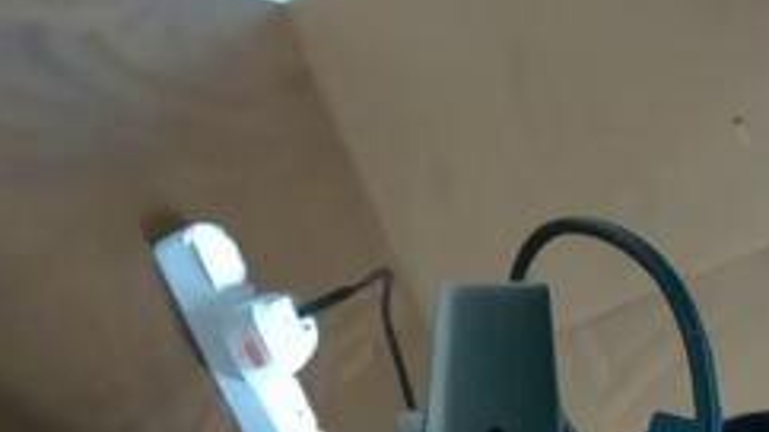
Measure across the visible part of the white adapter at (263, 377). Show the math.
Physical size ~ 5.8 cm
Opposite edges: (226, 396), (308, 355)
Apparent size = sqrt((308 - 226)**2 + (396 - 355)**2) = 92 px
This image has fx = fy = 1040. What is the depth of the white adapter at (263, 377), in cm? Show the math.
Distance = focal length * physical size / apparent size = 1040 * 5.8 / 92 = 65.6 cm
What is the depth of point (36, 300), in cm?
51.8
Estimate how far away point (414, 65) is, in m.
1.014
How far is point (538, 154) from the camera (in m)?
1.002
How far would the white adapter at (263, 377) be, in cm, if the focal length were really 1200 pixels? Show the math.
Distance = focal length * physical size / apparent size = 1200 * 5.8 / 92 = 75.7 cm
